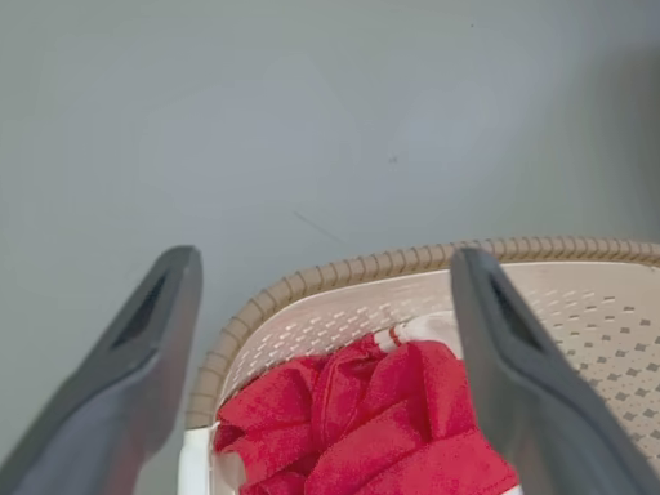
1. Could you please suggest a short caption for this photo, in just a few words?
Red fabric in a cream basket
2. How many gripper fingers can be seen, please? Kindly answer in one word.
Two
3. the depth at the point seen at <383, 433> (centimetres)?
32 centimeters
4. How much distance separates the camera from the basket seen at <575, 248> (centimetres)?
31 centimeters
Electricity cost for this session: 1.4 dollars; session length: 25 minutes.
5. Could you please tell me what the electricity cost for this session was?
The electricity for this session cost 1.4 dollars.
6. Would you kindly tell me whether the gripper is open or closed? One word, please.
Open
